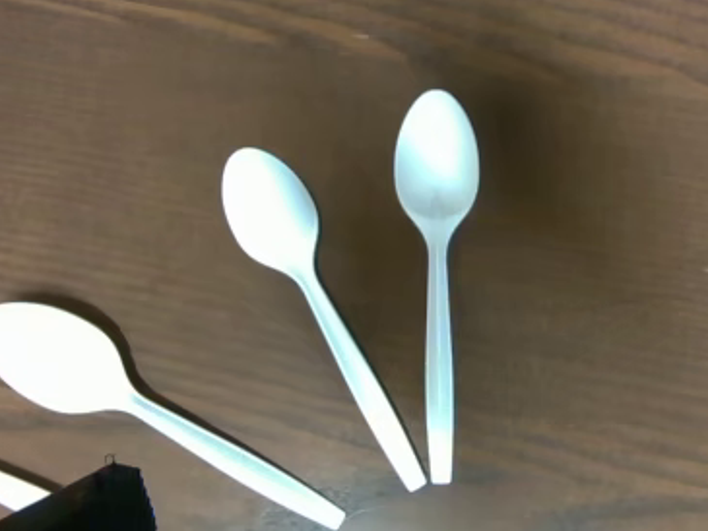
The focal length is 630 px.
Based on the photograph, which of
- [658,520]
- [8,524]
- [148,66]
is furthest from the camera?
[148,66]

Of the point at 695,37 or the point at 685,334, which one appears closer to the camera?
the point at 685,334

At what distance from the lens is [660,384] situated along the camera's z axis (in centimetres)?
25.5

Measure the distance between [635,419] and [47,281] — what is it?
260mm

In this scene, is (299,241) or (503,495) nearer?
(503,495)

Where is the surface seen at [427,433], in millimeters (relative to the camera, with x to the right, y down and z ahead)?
(31, 70, 261)

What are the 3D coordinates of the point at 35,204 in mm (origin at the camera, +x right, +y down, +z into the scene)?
(-140, -27, 300)

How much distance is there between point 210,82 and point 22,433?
0.17 m

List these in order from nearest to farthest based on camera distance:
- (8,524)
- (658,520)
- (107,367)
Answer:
(8,524)
(658,520)
(107,367)

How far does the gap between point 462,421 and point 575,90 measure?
162 mm

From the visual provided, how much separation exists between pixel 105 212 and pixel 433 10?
178 millimetres

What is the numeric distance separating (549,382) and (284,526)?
0.409ft

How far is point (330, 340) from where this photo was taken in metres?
0.27

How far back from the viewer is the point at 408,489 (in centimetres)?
25.7

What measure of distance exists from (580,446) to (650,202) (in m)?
0.11

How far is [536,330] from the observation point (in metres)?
0.27

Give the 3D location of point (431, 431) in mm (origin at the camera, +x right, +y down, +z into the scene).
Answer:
(33, 69, 261)

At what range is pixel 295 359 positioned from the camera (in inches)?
10.75

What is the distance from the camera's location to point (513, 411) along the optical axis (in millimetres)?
259

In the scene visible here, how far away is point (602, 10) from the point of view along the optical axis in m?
0.29

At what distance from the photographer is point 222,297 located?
0.28 metres

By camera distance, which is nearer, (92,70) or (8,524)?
(8,524)

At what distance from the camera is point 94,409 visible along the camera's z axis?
274mm
